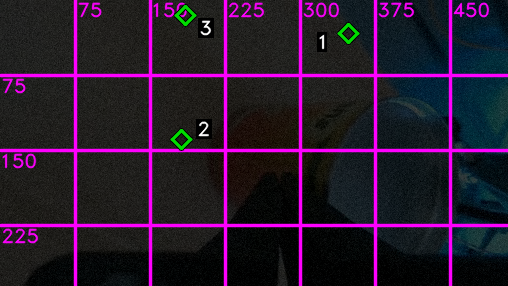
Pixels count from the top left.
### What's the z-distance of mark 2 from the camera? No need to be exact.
17 cm

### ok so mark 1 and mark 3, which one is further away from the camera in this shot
mark 1

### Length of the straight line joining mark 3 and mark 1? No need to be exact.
12 cm

